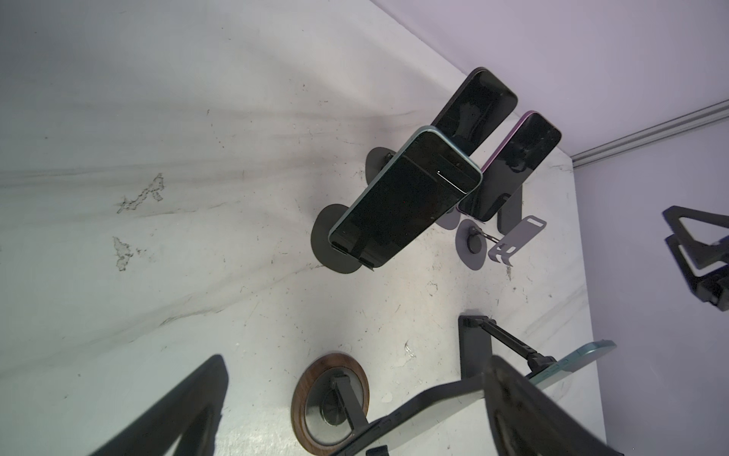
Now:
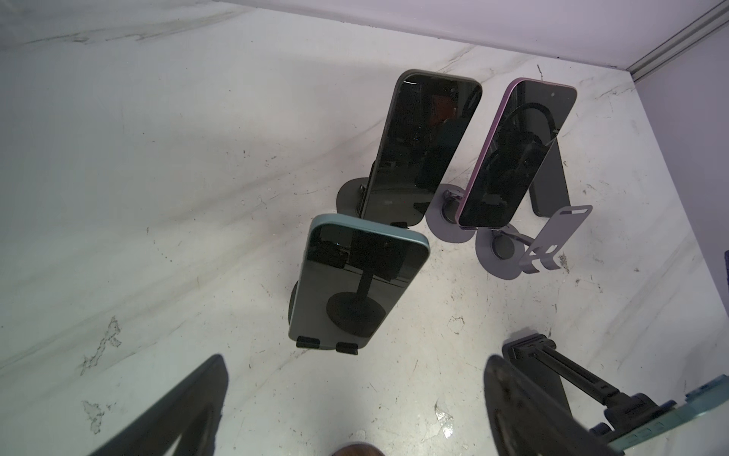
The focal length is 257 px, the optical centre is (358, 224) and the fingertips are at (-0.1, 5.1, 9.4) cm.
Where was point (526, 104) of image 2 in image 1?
[529, 132]
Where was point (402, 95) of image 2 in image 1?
[470, 84]
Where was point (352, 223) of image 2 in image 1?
[443, 137]
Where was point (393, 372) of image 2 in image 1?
[380, 307]
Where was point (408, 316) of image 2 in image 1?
[400, 269]
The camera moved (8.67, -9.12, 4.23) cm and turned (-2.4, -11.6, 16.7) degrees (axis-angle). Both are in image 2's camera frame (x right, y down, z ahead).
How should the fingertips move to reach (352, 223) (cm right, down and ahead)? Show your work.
Match in image 1: (443, 137)
Lens distortion: small
Without the rotation = (443, 137) rotated by (2.4, 11.6, -16.7) degrees = (473, 86)
Disparity in y = 86 - 223 = -137 px
Pixels from centre = 86 - 224 = -138 px
Depth = (focal length * move down - pixels from centre * move ahead) / disparity = (257 * (-9.12) - (-138) * 4.23) / (-137) = (-2343.84 - (-583.74)) / (-137) = -1760.1 / (-137) = 12.8 cm
Right of the camera = (x - centre x) * depth / focal length = (352 - 358) * 12.8 / 257 = -0.3 cm
Down from the camera = (y - centre y) * depth / focal length = (223 - 224) * 12.8 / 257 = 0.0 cm
Offset = (right, down, depth) - fingertips = (-0.3, 0.0, 12.8) - (-0.1, 5.1, 9.4) = (-0.2, -5.1, 3.4) cm
If I closed now, would that point be between the fingertips? no
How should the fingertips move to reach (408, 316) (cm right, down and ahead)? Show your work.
Match in image 1: (400, 269)
Lens distortion: small
Without the rotation = (400, 269) rotated by (2.4, 11.6, -16.7) degrees = (465, 238)
Disparity in y = 238 - 316 = -78 px
Pixels from centre = 238 - 224 = 14 px
Depth = (focal length * move down - pixels from centre * move ahead) / disparity = (257 * (-9.12) - 14 * 4.23) / (-78) = (-2343.84 - 59.22) / (-78) = -2403.06 / (-78) = 30.8 cm
Right of the camera ≈ 6.1 cm
Down from the camera ≈ 10.3 cm
Offset = (right, down, depth) - fingertips = (6.1, 10.3, 30.8) - (-0.1, 5.1, 9.4) = (6.2, 5.2, 21.4) cm
If I closed now, would that point be between the fingertips? no
